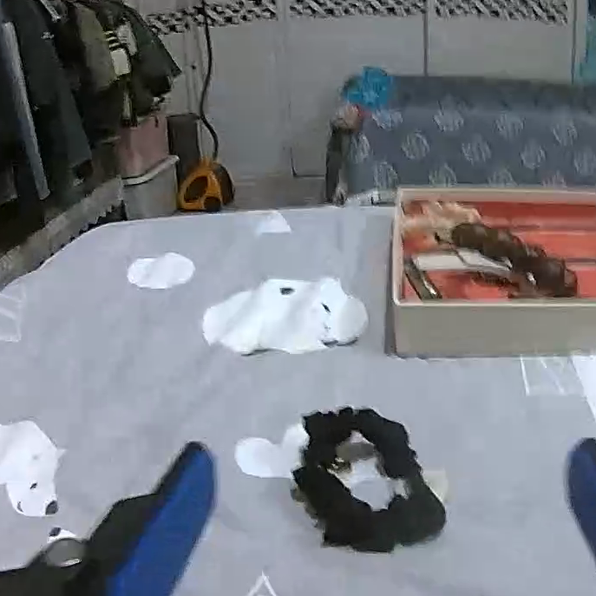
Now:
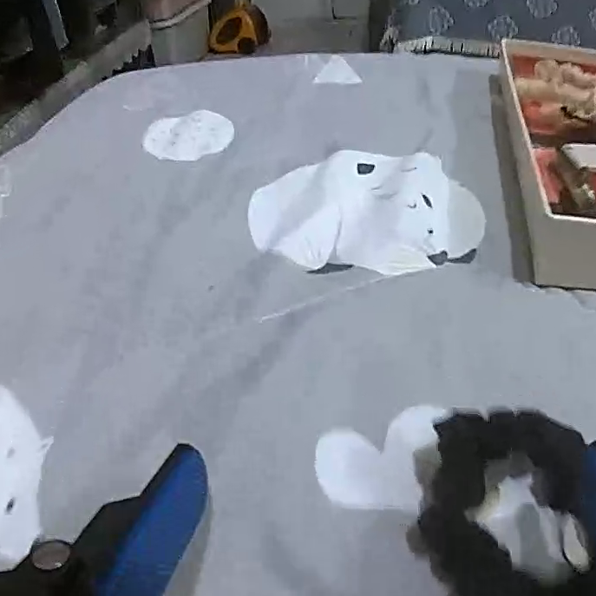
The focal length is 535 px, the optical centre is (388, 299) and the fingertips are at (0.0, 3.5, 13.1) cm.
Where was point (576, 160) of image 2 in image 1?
[418, 265]
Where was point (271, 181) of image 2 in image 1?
[220, 301]
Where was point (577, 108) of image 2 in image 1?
[442, 233]
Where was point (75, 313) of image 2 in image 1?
[77, 382]
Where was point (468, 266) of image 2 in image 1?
[351, 347]
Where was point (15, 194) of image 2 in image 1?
[30, 306]
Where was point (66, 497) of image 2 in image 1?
[73, 480]
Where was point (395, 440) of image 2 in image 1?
[288, 441]
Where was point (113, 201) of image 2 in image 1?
[104, 314]
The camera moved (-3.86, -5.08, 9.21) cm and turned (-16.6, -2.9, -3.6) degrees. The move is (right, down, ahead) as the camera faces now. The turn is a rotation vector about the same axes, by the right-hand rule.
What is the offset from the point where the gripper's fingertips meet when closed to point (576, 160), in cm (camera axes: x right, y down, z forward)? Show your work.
Same point in image 1: (418, 265)
Lens distortion: too large to triangulate
Depth ≈ 20.0 cm
Right of the camera ≈ 7.5 cm
Down from the camera ≈ -5.6 cm
Offset = (right, down, depth) - fingertips = (7.5, -5.6, 20.0) - (0.0, 3.5, 13.1) = (7.5, -9.1, 6.9) cm
If I closed now, would that point be between the fingertips? no
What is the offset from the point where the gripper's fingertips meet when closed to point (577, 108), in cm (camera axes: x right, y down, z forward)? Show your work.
Same point in image 1: (442, 233)
Lens distortion: too large to triangulate
Depth ≈ 29.4 cm
Right of the camera ≈ 11.4 cm
Down from the camera ≈ -11.5 cm
Offset = (right, down, depth) - fingertips = (11.4, -11.5, 29.4) - (0.0, 3.5, 13.1) = (11.4, -15.0, 16.3) cm
If I closed now, would that point be between the fingertips? no
